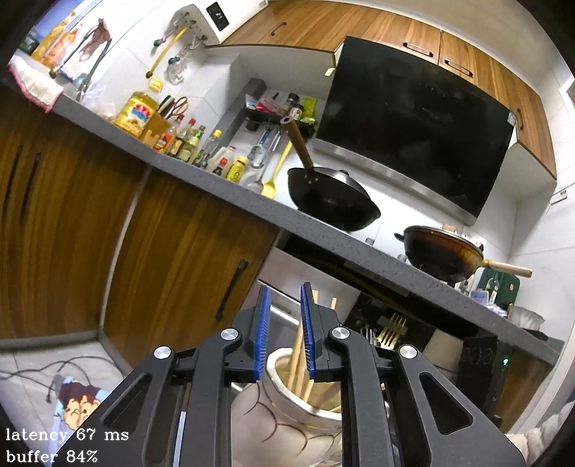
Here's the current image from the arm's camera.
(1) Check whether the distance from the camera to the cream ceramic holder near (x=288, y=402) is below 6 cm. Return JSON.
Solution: {"result": false}
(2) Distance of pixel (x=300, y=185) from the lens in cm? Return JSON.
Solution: {"result_cm": 67.7}
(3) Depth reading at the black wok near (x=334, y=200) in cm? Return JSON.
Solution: {"result_cm": 64.8}
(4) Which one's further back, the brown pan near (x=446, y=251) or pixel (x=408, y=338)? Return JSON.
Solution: {"result": "brown pan near (x=446, y=251)"}
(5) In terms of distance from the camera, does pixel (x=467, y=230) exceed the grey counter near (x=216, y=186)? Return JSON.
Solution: {"result": true}
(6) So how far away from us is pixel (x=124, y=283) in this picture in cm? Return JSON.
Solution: {"result_cm": 55.2}
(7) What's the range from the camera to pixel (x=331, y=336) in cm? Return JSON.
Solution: {"result_cm": 8.0}
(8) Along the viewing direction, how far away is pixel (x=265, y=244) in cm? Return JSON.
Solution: {"result_cm": 46.0}
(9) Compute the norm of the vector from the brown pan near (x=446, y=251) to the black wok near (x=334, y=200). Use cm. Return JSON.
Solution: {"result_cm": 37.5}
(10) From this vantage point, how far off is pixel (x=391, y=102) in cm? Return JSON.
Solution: {"result_cm": 76.3}
